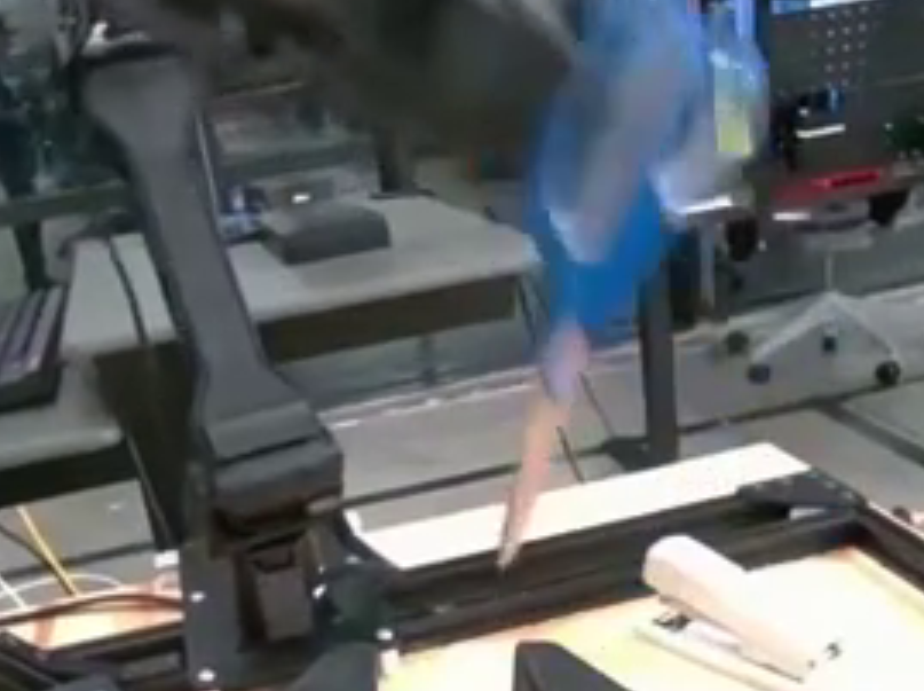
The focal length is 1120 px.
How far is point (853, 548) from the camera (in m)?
0.714
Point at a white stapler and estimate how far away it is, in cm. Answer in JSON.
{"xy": [723, 627], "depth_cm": 61.2}
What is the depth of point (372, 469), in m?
3.297
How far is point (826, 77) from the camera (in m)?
2.213
